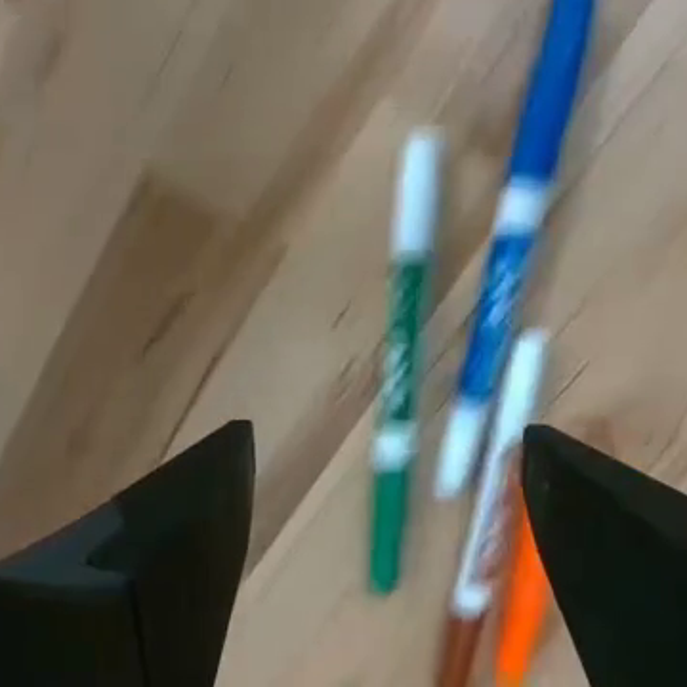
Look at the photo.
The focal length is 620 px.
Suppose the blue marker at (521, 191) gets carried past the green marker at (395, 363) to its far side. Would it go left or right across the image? left
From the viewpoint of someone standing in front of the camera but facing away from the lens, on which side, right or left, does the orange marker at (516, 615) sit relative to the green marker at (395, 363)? right
